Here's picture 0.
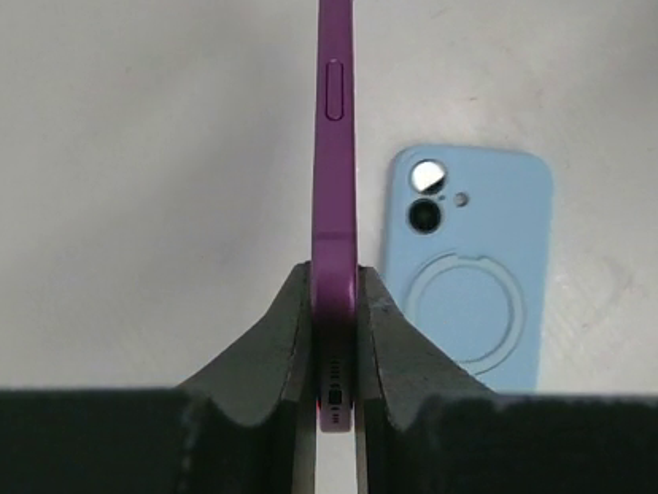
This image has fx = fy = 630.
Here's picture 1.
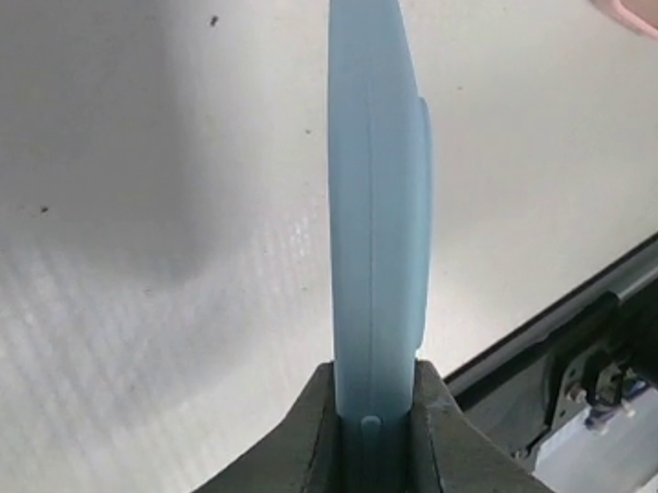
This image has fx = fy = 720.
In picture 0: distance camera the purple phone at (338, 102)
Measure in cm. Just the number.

12.8

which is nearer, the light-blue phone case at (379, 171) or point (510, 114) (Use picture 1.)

light-blue phone case at (379, 171)

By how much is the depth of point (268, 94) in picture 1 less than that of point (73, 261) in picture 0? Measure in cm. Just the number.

8.0

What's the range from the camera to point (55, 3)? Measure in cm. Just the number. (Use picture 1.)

16.1

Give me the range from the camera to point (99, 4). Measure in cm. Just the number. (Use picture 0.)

28.2

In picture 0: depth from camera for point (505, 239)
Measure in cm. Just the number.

28.3

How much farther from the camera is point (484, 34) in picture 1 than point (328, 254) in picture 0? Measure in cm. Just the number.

13.3

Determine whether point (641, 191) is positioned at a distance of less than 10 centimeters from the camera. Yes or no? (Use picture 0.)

no

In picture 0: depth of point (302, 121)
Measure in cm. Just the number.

28.7

